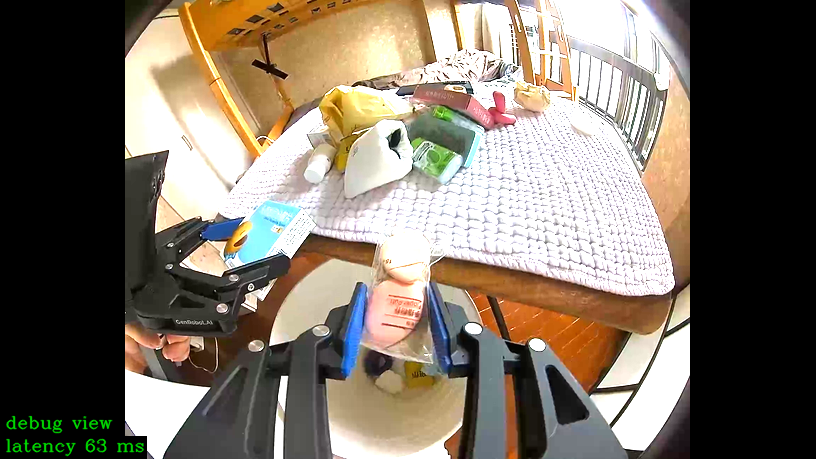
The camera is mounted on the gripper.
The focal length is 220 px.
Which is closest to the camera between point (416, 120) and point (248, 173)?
point (416, 120)
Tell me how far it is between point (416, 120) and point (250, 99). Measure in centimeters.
246.9 centimeters
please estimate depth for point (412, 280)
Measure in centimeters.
11.1 centimeters
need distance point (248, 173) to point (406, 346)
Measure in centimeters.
46.7 centimeters
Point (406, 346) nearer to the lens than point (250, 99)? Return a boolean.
true
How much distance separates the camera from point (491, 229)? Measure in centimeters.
16.6 centimeters
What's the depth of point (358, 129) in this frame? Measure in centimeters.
25.6 centimeters
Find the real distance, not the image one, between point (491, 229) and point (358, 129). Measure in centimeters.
20.6 centimeters
